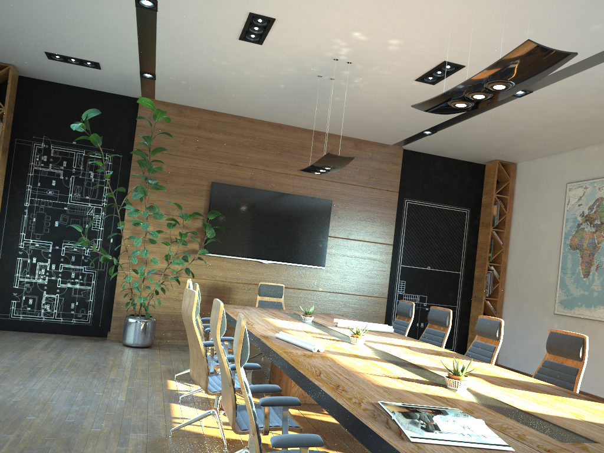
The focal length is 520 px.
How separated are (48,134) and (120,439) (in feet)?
18.3

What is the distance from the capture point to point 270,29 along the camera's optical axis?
519 centimetres

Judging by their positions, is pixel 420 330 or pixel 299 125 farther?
pixel 420 330

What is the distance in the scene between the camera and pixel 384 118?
7706mm

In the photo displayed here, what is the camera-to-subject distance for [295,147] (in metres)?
8.68

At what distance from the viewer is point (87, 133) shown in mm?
7875

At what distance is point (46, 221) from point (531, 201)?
25.7ft

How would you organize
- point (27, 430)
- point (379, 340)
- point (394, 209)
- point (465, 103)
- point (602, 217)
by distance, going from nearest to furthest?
point (465, 103)
point (27, 430)
point (379, 340)
point (602, 217)
point (394, 209)

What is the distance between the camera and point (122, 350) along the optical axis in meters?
7.09

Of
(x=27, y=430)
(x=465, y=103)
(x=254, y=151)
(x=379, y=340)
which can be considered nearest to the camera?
(x=465, y=103)

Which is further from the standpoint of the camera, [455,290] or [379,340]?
[455,290]

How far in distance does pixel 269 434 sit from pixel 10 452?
6.13 ft

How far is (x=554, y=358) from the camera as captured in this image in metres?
4.24

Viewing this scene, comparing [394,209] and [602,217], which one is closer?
[602,217]

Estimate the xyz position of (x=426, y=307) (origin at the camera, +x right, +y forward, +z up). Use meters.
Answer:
(2.26, 9.45, -1.03)

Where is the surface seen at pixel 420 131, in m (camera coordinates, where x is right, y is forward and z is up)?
(1.85, 8.15, 1.85)

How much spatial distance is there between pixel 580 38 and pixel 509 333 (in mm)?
5641

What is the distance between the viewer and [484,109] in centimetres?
682

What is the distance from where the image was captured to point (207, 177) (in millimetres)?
8272

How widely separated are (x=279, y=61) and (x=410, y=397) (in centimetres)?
454

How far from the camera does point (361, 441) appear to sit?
81.5 inches

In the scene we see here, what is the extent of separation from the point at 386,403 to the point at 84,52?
593 cm

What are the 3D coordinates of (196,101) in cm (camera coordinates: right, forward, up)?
(-160, 792, 226)
